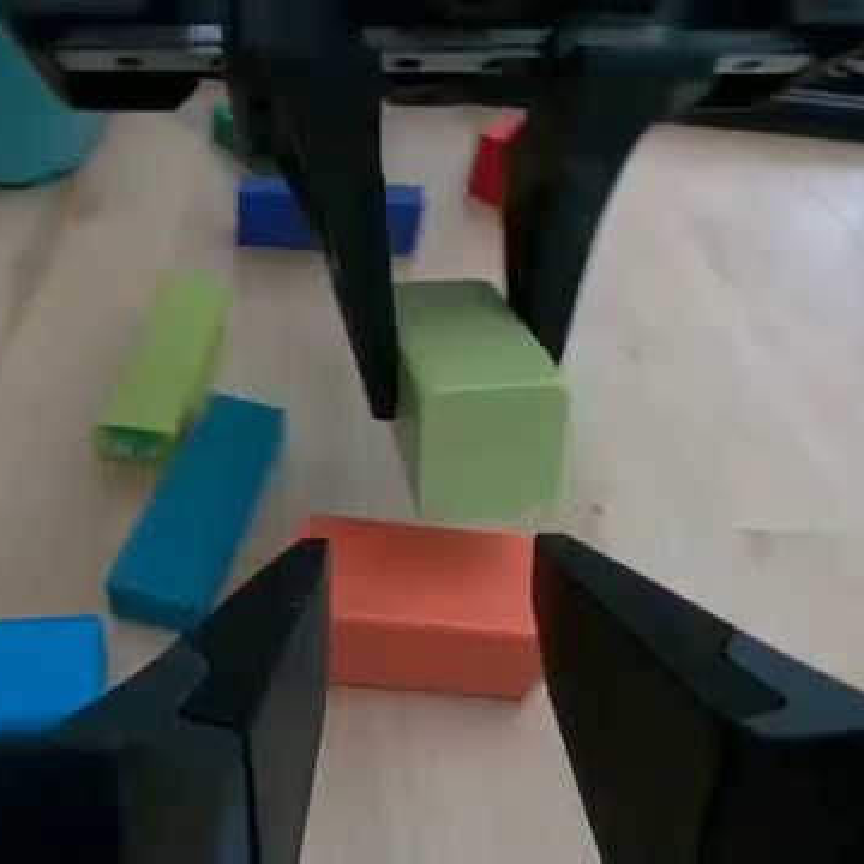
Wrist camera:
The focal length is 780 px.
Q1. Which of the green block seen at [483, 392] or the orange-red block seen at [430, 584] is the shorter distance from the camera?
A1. green block

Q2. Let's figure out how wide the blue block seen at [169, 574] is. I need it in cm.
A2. 2.6

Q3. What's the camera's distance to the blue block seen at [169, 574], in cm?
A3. 18.9

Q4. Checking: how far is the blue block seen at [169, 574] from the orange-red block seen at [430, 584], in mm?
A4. 63

